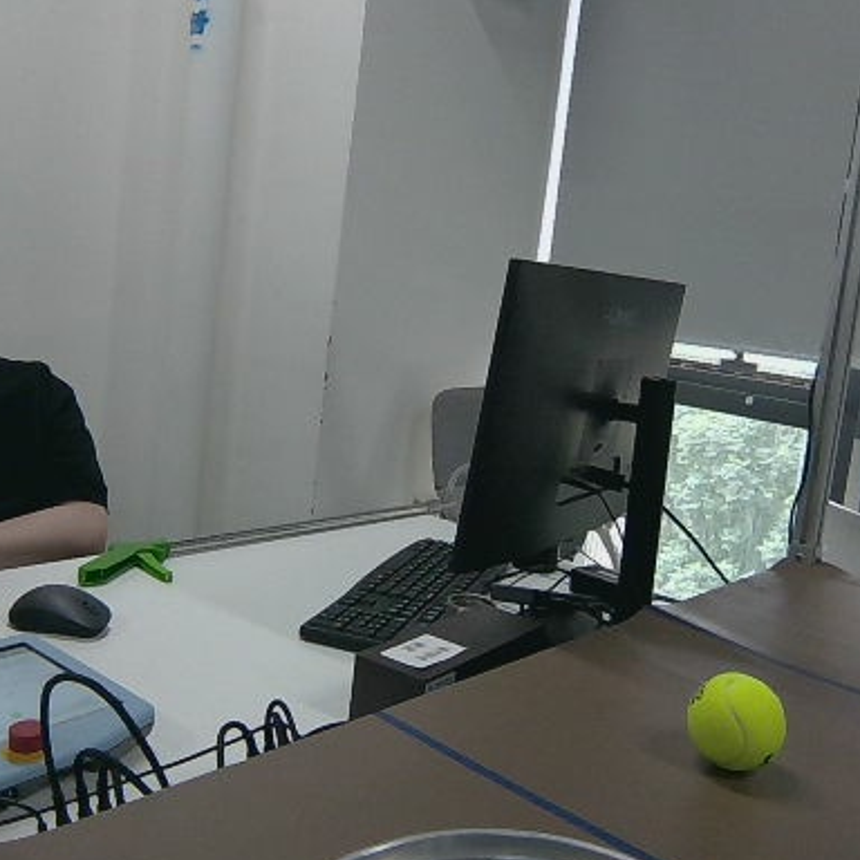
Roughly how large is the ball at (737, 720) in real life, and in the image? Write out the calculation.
Real size ≈ 6.7 cm
Edges: (703, 755), (770, 688)
Size in pixels = √((770 - 703)² + (755 - 688)²) = 95 px
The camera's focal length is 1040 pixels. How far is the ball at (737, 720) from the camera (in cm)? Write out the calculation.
Distance from the camera = focal length · real size / size in pixels = 1040 · 6.7 / 95 = 73.3 cm
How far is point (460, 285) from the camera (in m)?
2.73
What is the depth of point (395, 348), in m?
2.58
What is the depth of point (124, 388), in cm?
272.6
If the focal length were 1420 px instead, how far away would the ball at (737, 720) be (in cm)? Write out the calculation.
Distance from the camera = focal length · real size / size in pixels = 1420 · 6.7 / 95 = 100.1 cm
